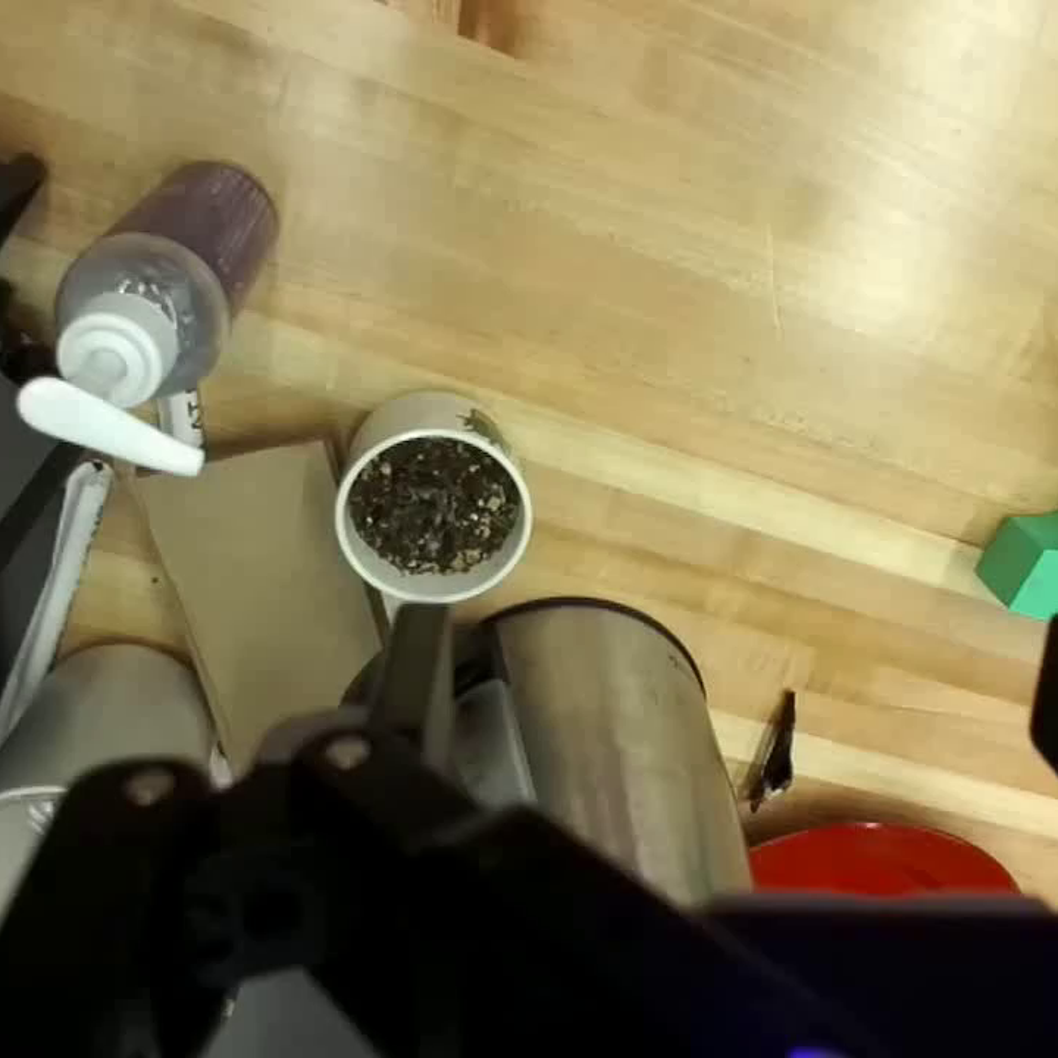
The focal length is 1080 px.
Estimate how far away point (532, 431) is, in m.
0.487
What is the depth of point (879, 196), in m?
0.456
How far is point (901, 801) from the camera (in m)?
0.614
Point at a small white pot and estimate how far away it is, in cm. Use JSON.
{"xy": [428, 413], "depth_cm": 44.2}
